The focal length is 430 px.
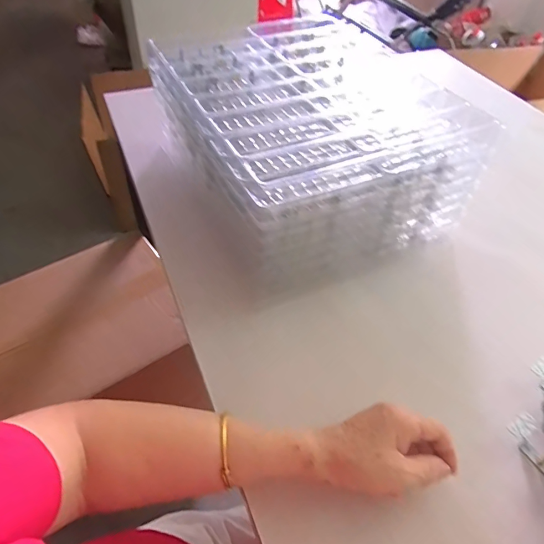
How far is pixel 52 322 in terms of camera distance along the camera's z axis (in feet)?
2.809

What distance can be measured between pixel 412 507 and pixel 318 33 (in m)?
0.743

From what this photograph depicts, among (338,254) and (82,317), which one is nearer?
(338,254)

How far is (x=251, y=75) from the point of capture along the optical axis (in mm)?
642

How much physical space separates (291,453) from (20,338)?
660 mm

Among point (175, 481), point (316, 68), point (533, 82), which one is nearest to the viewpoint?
point (175, 481)

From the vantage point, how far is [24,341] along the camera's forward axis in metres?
0.818

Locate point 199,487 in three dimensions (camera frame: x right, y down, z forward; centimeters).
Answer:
(-6.3, 18.9, 37.4)

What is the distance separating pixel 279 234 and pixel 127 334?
1.481ft

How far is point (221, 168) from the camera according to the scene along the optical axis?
53.5 cm

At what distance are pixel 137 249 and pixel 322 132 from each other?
59.9 centimetres

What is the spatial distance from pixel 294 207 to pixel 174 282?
245 mm

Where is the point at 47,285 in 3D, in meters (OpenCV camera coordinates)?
(-0.486, 0.029, 0.922)

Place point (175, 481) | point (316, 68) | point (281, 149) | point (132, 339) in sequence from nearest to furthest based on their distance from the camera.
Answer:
point (175, 481), point (281, 149), point (316, 68), point (132, 339)

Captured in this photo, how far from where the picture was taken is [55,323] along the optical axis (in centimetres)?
85.8

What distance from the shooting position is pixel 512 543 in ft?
1.313

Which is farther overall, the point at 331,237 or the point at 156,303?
the point at 156,303

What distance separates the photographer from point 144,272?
0.966 metres

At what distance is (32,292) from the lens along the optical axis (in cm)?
90.4

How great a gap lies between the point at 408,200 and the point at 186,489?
1.435 feet

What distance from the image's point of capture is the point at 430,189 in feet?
1.905

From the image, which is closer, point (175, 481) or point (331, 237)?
point (175, 481)

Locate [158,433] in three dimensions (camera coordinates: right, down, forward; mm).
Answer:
(-98, 140, 369)
